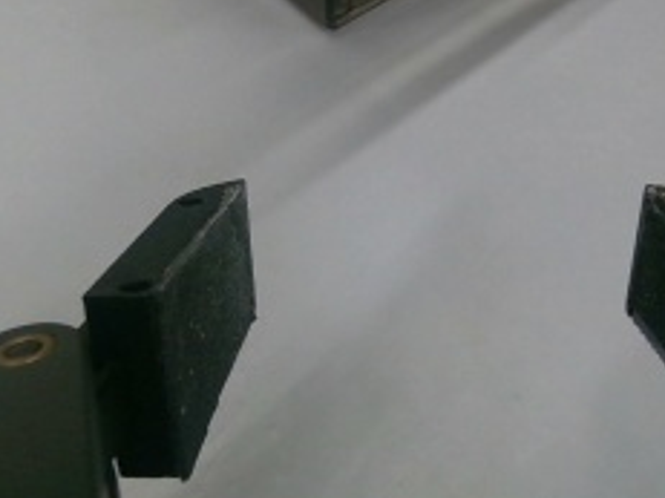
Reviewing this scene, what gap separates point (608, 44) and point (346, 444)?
157 millimetres

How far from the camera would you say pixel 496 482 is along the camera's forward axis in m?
0.14

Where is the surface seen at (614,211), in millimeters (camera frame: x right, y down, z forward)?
(80, -11, 170)

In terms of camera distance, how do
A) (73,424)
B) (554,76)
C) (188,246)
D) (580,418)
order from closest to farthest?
(73,424)
(188,246)
(580,418)
(554,76)

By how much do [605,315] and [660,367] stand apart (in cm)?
1.8

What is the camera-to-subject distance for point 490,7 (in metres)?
0.21

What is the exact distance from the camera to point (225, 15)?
20.4 centimetres

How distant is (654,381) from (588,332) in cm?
1.9

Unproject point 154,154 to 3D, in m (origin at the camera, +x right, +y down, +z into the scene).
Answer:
(-0.048, -0.026, 0.178)

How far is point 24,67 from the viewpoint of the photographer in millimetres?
192

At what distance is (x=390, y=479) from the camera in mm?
136

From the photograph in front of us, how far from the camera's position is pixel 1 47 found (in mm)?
196

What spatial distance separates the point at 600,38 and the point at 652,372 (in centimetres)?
11.8

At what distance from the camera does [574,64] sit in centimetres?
19.7

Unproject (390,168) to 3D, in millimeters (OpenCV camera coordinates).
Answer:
(17, -23, 176)

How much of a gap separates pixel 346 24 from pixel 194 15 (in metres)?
0.05

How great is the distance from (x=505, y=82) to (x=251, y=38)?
0.08m

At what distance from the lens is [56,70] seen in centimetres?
19.2

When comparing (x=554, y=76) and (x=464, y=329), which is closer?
(x=464, y=329)

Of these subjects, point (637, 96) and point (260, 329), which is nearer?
point (260, 329)

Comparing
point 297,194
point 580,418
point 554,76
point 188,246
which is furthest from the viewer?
point 554,76

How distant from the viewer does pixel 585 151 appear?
0.18 meters

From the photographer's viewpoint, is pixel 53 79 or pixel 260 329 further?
pixel 53 79
